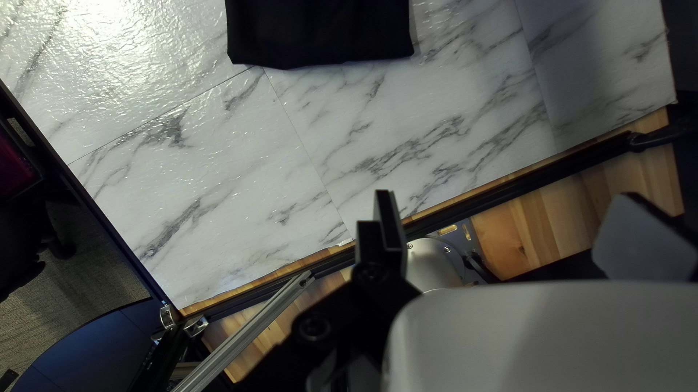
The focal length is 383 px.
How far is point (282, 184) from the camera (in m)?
0.537
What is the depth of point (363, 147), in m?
0.517
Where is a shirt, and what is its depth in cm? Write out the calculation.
Position in the image: (320, 30)
Endpoints: (227, 34), (410, 34)
Apparent span = 410 - 227 = 183 px
True span: about 21.3 cm
Depth = focal length * true span / apparent span = 383 * 21.3 / 183 = 44.6 cm
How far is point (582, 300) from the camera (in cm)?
7.5
